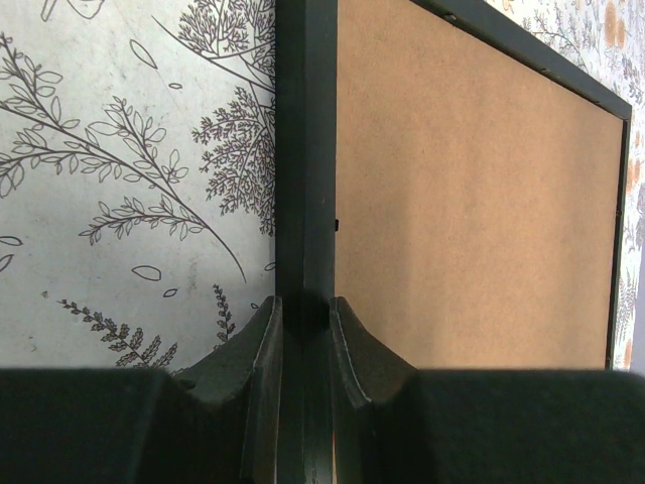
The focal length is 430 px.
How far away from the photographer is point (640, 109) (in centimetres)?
52.3

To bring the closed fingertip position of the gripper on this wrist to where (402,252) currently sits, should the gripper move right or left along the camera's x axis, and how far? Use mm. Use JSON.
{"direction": "right", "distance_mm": 41}

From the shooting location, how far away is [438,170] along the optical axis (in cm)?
20.9

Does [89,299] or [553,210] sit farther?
[553,210]

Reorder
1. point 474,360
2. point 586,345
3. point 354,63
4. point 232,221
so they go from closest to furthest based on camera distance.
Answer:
1. point 232,221
2. point 354,63
3. point 474,360
4. point 586,345

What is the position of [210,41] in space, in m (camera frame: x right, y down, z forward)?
(-0.034, -0.060, 0.129)

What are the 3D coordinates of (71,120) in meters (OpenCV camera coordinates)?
(-0.062, -0.030, 0.105)

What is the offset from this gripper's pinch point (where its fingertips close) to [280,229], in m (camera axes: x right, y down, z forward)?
(-0.009, -0.025, 0.001)

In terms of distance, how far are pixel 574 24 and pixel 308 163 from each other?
32.2 cm

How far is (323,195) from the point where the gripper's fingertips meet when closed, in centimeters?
3.7

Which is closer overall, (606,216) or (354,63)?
(354,63)

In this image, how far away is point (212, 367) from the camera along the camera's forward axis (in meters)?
0.083

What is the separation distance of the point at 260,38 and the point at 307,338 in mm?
101

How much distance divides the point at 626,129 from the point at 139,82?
481mm

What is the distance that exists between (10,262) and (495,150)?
234mm

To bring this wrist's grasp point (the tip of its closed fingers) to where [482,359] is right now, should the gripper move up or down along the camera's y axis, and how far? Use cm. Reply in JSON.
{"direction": "down", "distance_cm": 4.8}

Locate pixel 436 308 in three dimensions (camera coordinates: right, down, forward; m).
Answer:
(0.056, 0.033, 0.214)

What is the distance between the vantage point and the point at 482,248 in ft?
0.805

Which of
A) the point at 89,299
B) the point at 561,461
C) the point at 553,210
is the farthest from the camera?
the point at 553,210

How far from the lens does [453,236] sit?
222mm

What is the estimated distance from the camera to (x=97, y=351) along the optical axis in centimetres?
11.3

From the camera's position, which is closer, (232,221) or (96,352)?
(96,352)

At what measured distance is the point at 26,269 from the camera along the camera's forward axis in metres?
0.100

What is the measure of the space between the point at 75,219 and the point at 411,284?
140 millimetres

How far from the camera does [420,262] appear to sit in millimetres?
203

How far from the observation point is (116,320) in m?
0.116

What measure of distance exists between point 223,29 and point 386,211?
0.092 metres
